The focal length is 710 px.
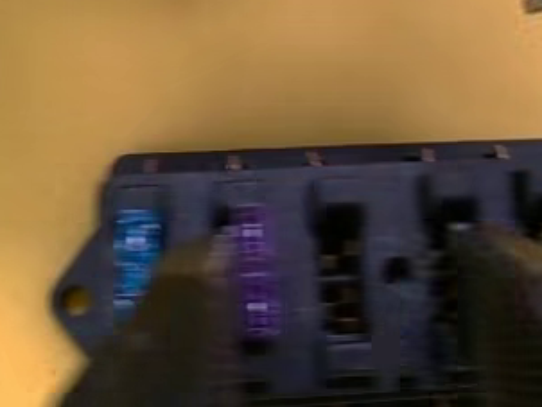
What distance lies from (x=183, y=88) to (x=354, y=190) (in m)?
0.04

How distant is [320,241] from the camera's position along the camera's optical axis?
10.5cm

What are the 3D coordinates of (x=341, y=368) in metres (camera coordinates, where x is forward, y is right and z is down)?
(0.100, 0.010, 0.023)

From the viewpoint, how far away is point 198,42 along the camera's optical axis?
0.13m

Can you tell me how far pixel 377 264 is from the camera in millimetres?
104

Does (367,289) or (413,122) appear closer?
(367,289)

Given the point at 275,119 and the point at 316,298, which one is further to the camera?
the point at 275,119

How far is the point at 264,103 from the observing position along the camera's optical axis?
0.13 meters

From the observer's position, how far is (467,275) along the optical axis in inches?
3.81

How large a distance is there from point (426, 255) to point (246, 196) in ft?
0.09

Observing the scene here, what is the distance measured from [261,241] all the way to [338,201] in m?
0.01

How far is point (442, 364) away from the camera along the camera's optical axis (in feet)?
0.33

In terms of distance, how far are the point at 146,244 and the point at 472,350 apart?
0.05 m

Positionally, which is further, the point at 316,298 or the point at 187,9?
the point at 187,9

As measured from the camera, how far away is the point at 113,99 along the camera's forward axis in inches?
5.04

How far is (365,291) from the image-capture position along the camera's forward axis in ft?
0.34

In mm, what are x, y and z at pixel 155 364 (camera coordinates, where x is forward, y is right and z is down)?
(67, -11, 15)

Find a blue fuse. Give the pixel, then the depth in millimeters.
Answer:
[137, 257], 102 millimeters

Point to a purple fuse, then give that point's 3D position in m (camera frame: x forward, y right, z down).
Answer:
(252,275), at (0.102, -0.002, 0.010)
